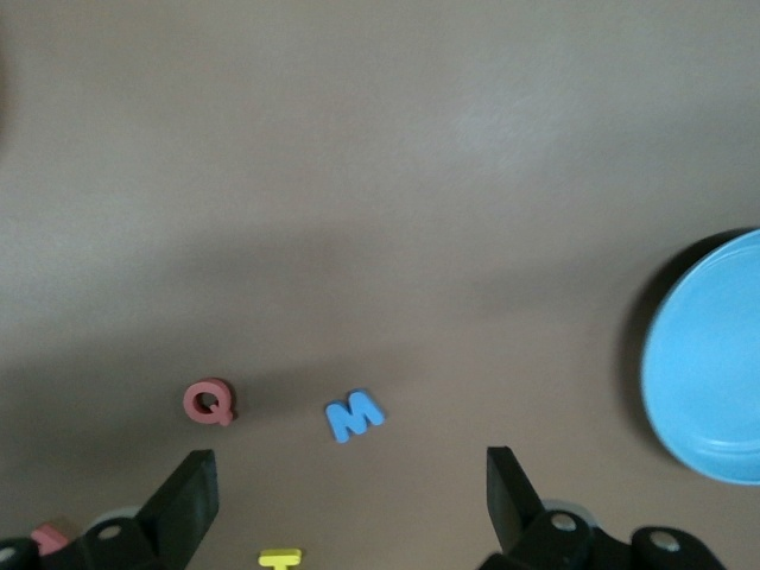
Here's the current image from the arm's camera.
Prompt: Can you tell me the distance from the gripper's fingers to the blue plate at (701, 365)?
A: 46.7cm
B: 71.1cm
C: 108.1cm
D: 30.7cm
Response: D: 30.7cm

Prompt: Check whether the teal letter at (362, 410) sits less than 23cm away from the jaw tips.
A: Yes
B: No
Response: A: Yes

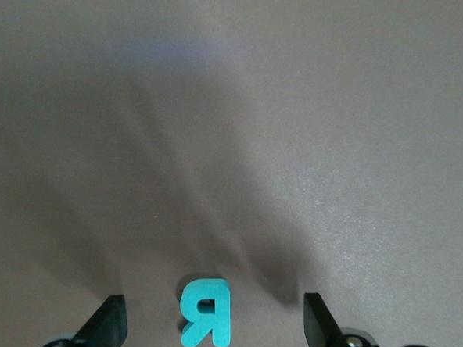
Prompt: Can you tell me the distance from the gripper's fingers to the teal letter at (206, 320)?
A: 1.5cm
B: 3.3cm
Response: A: 1.5cm

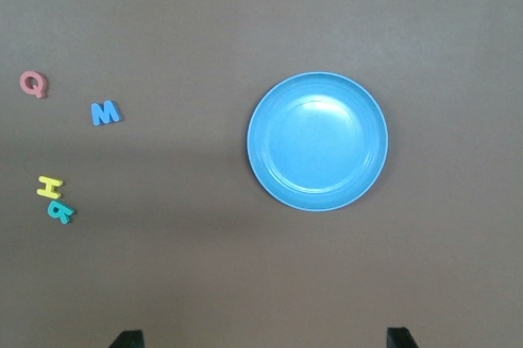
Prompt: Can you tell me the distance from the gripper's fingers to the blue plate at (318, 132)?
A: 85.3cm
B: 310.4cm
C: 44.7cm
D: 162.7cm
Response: C: 44.7cm

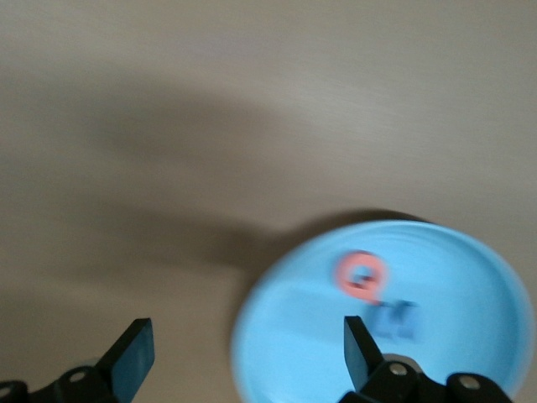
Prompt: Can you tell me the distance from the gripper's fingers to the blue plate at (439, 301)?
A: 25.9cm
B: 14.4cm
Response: B: 14.4cm

